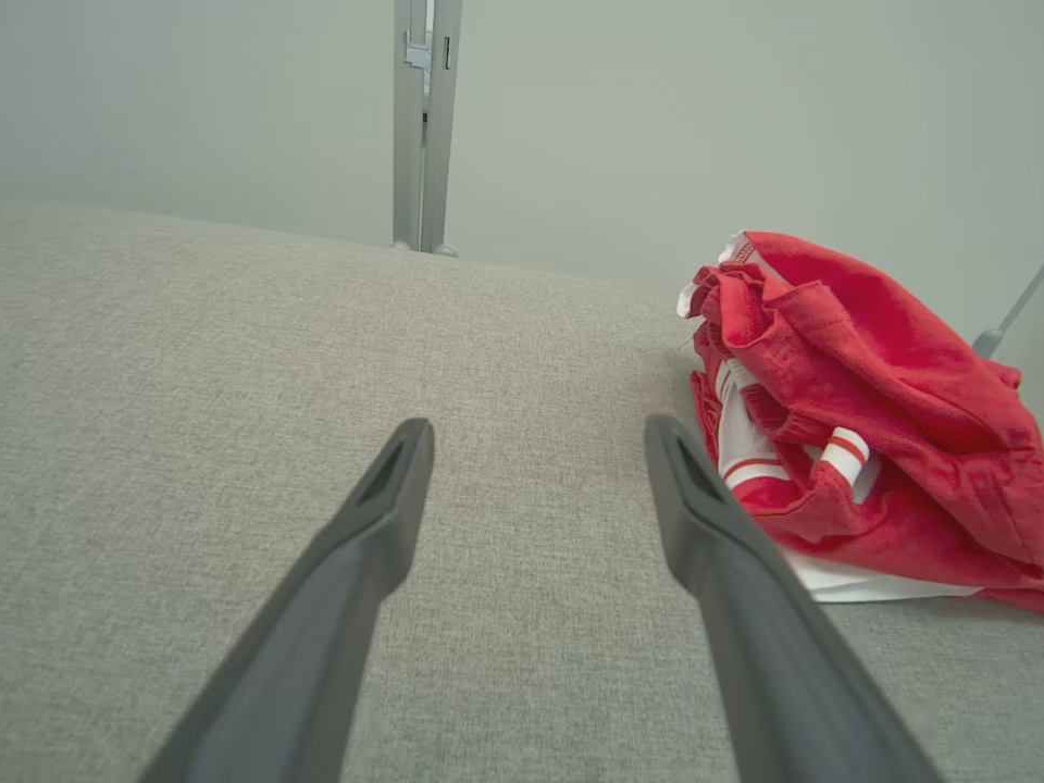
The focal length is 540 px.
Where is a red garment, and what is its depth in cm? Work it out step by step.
Position in the image: (860, 362)
Endpoints: (826, 558), (976, 353)
Apparent size = sqrt((976 - 826)**2 + (558 - 353)**2) = 254 px
True size ~ 9.7 cm
Depth = focal length * true size / apparent size = 540 * 9.7 / 254 = 20.6 cm
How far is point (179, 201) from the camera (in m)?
0.700
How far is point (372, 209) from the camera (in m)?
0.721
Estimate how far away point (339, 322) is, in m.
0.315
